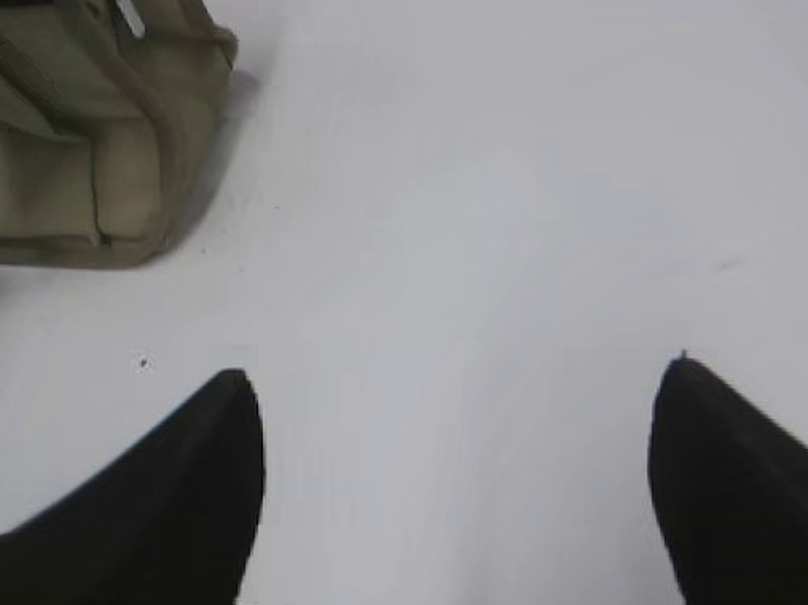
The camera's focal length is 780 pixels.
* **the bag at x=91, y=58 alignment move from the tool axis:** left by 14.9 centimeters and up by 1.7 centimeters
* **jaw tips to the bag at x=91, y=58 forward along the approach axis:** 24.1 centimeters
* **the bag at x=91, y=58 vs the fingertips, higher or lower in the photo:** higher
